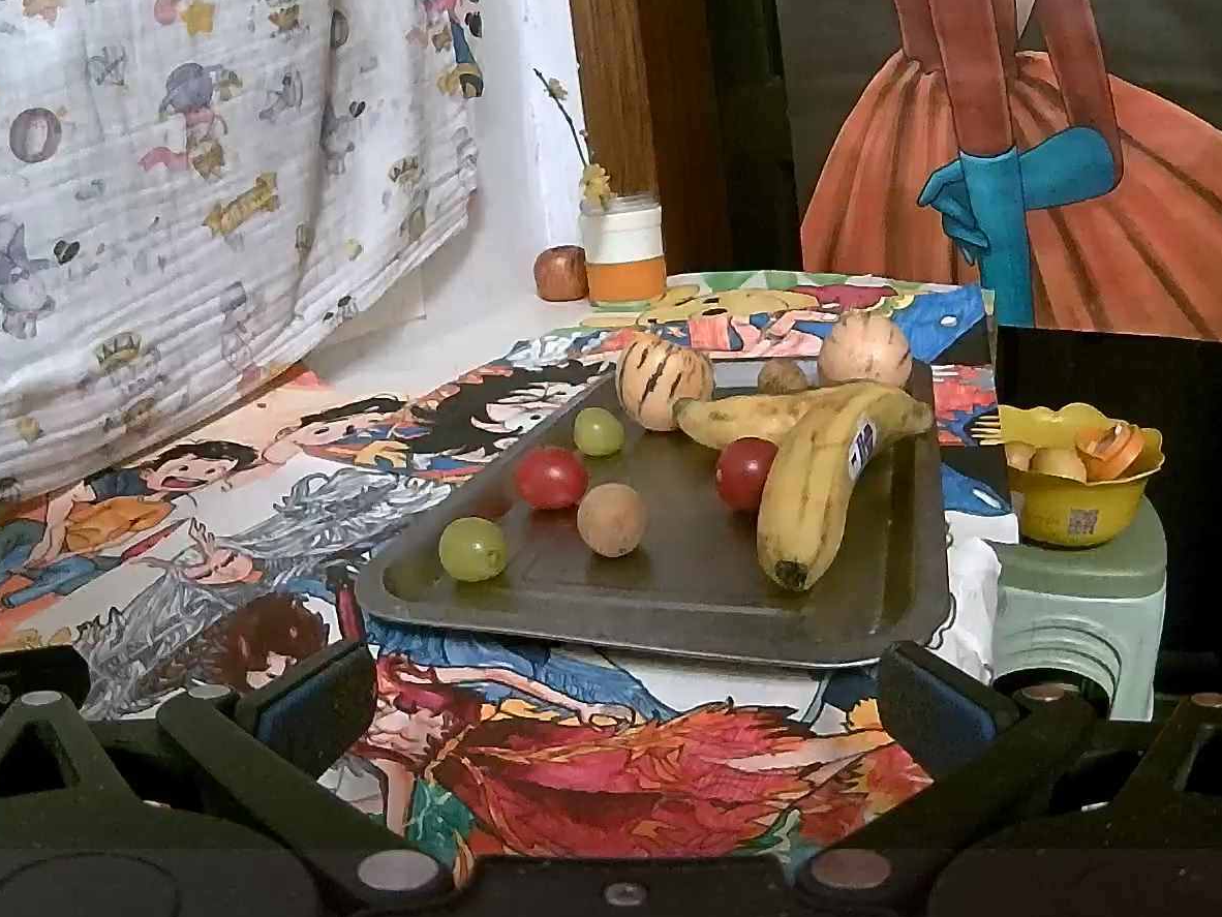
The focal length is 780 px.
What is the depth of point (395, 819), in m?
0.176
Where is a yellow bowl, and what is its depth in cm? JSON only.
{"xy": [1062, 512], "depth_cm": 67.3}
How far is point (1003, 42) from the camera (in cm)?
73.2
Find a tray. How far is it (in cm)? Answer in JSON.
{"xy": [689, 595], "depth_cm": 26.1}
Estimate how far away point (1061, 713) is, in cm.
7.7
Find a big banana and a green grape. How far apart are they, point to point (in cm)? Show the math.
Big banana: at (821, 460), depth ≈ 26.4 cm
Green grape: at (470, 544), depth ≈ 28.0 cm
Difference across the image ≈ 12.9 cm
Depth difference = 28.0 - 26.4 = 1.6 cm
Total distance = √(difference across the image² + depth difference²) = √(12.9² + 1.6²) = 13.0 cm
